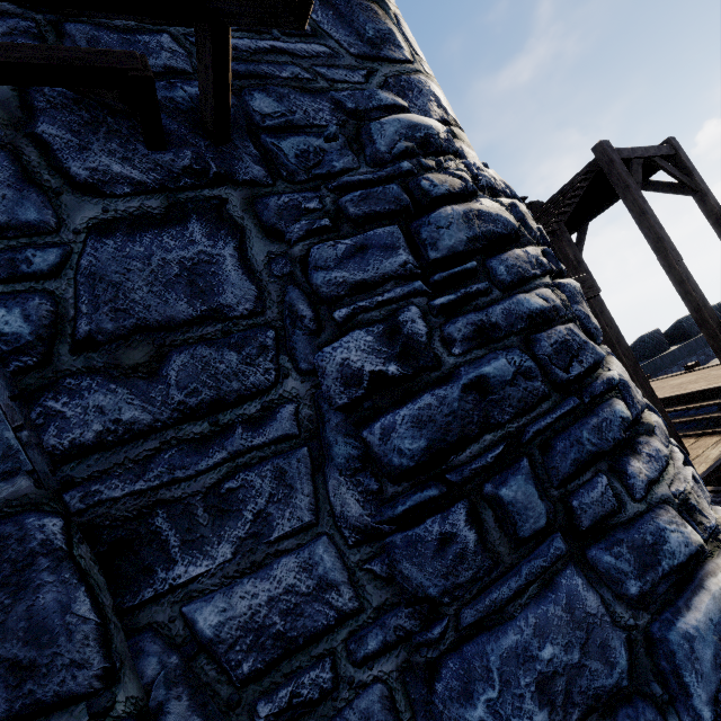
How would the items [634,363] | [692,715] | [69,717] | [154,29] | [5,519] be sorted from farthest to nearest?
[634,363], [154,29], [692,715], [5,519], [69,717]

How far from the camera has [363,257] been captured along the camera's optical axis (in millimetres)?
2018

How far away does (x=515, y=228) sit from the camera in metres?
2.39

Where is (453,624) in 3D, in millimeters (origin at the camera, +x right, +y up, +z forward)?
(413, -1174, 1602)

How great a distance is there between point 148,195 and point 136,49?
1048 millimetres

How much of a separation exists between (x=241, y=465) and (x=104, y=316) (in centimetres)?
92

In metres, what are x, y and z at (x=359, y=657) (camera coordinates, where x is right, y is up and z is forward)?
(0.00, -1.26, 1.53)

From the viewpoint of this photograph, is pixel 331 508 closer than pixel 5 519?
No

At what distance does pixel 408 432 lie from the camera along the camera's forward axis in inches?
67.2

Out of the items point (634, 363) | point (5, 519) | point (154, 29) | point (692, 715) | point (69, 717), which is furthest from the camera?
point (634, 363)

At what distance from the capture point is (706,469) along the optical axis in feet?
18.9

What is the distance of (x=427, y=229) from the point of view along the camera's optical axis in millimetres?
2174

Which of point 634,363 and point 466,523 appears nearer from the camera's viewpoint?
point 466,523

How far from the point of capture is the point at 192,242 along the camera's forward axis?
187 cm

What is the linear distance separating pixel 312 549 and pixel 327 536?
8 cm

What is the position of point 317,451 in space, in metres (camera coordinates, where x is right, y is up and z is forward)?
(-0.21, -0.44, 1.74)

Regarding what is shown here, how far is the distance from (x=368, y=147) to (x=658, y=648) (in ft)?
10.3

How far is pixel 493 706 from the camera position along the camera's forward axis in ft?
4.85

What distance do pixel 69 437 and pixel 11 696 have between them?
79 centimetres

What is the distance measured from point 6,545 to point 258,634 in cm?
94

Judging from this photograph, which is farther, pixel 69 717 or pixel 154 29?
pixel 154 29

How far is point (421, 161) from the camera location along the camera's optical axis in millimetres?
2395

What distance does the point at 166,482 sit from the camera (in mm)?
1505
